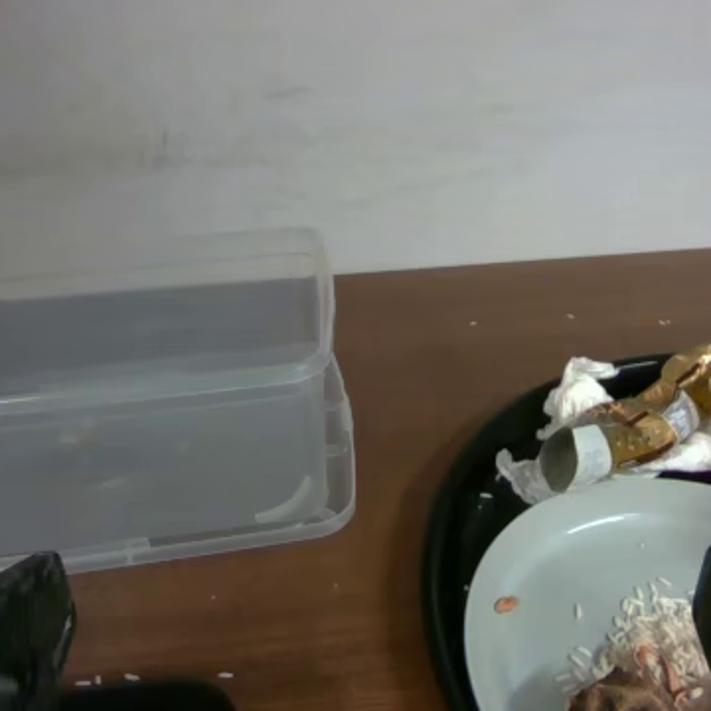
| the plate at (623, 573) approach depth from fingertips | 5.8 inches. |
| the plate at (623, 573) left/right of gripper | Right. |
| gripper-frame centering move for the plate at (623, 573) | Right by 4.2 inches / down by 5.7 inches. |
